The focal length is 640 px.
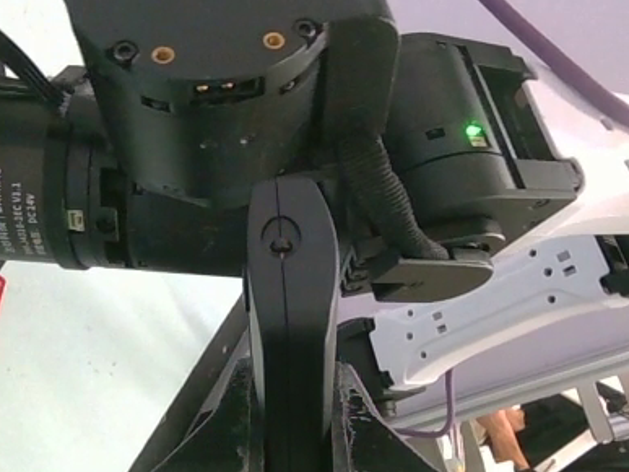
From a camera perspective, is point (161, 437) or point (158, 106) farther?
point (161, 437)

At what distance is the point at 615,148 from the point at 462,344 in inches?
9.65

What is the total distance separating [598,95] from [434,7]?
0.530 meters

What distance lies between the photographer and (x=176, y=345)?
509 millimetres

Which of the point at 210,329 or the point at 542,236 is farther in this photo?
the point at 210,329

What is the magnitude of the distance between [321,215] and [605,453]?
1639 mm

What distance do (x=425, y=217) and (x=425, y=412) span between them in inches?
28.14

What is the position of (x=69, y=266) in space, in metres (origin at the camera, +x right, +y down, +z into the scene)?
(-0.080, 0.010, 0.205)

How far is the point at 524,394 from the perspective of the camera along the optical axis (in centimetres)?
89.0

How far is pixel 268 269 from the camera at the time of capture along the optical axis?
0.096 meters

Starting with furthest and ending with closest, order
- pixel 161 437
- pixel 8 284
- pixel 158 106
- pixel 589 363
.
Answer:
pixel 589 363 → pixel 161 437 → pixel 8 284 → pixel 158 106

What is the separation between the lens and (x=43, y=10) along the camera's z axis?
0.519 metres

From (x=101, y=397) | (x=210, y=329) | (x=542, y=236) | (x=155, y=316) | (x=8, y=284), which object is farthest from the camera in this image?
(x=210, y=329)

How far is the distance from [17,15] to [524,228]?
42.3cm

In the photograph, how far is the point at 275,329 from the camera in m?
0.092

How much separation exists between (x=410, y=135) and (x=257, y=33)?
8.4 centimetres

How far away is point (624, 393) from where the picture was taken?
102.8cm

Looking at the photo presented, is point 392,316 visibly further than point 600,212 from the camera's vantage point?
Yes

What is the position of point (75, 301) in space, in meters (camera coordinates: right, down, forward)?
(-0.158, 0.044, 0.415)

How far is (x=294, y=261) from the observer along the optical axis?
0.317 ft

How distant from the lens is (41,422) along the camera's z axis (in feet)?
1.136

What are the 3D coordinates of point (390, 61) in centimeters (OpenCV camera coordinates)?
(1.8, -4.1, 15.4)

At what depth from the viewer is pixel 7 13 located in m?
0.469
